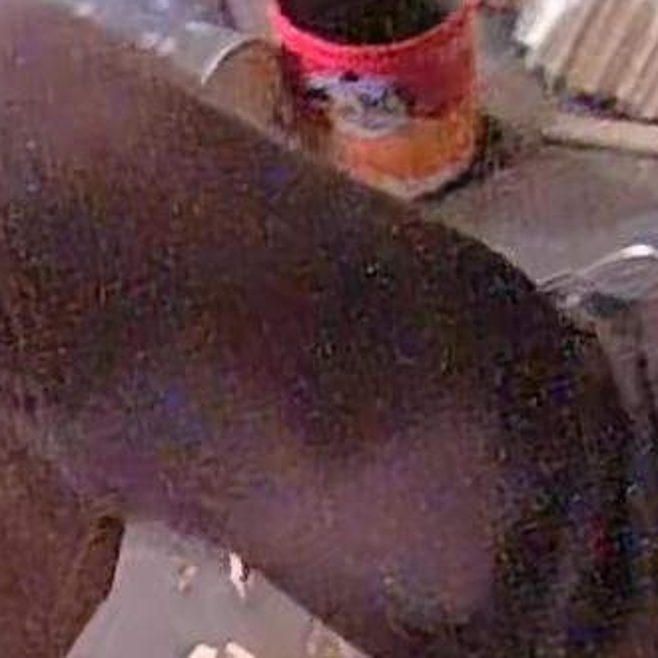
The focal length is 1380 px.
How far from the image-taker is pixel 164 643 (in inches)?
32.27

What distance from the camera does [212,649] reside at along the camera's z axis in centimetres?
81.6

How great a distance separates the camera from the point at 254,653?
0.81m

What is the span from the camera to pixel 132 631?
2.701 ft
